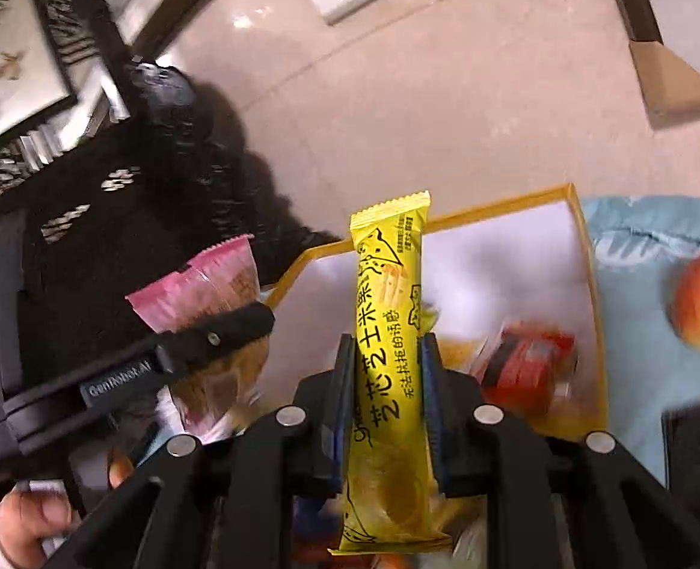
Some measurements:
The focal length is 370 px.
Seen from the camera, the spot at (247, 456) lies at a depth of 7 centimeters.
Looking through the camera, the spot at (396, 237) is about 13 centimeters away.
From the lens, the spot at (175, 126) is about 51 centimeters away.
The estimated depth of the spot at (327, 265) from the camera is 47 centimeters.
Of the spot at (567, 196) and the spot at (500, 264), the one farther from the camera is the spot at (500, 264).
